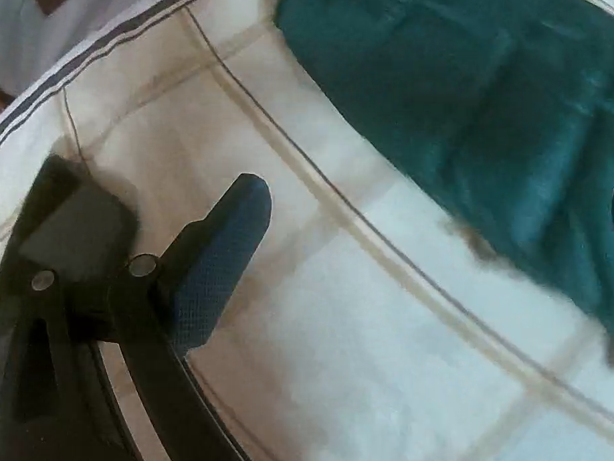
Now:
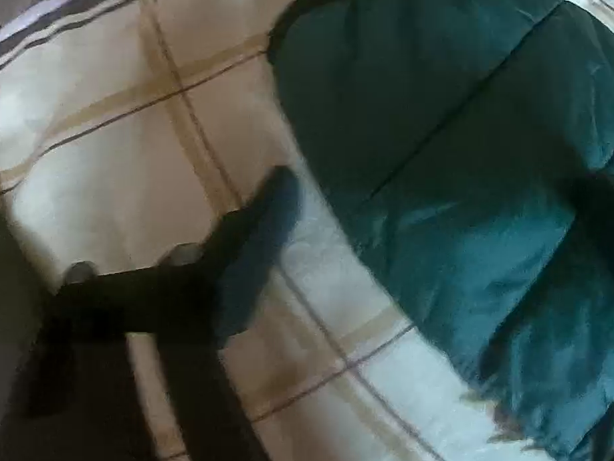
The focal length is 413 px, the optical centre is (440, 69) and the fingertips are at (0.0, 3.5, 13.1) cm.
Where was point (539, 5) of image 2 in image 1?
out of view
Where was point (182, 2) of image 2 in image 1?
[209, 6]
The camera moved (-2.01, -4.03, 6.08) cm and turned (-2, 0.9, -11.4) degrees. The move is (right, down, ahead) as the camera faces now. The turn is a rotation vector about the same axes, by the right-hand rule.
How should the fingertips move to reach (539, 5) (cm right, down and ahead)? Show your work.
Match in image 1: out of view, so can't triangulate
Depth ≈ 14.3 cm
Right of the camera = (x − centre x) × depth / focal length = (539 − 440) × 14.3 / 413 = 3.4 cm
Down from the camera = (y − centre y) × depth / focal length = (5 − 69) × 14.3 / 413 = -2.2 cm
Offset = (right, down, depth) − fingertips = (3.4, -2.2, 14.3) − (0.0, 3.5, 13.1) = (3.4, -5.7, 1.2) cm
Between the fingers? no
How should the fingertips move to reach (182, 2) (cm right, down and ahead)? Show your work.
Match in image 1: (209, 6)
Lens distortion: too large to triangulate
Depth ≈ 13.6 cm
Right of the camera ≈ -10.0 cm
Down from the camera ≈ -2.6 cm
Offset = (right, down, depth) − fingertips = (-10.0, -2.6, 13.6) − (0.0, 3.5, 13.1) = (-10.0, -6.1, 0.5) cm
Between the fingers? no
